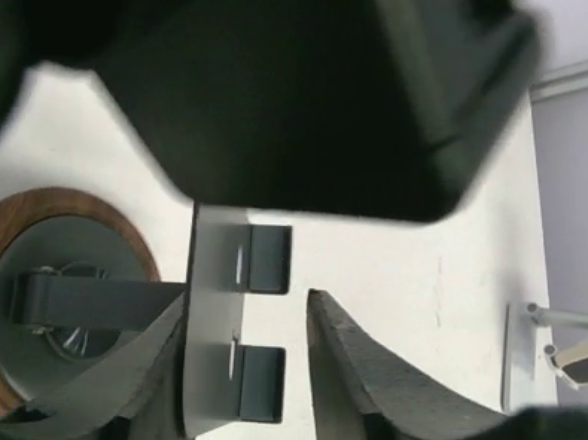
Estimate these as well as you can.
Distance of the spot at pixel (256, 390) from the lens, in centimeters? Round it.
approximately 17 cm

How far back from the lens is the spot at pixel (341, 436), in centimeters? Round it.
approximately 10 cm

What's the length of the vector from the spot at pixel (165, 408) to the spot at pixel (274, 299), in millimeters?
approximately 205 mm

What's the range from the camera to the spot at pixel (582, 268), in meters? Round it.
approximately 0.72 m

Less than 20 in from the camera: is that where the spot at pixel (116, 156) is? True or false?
true

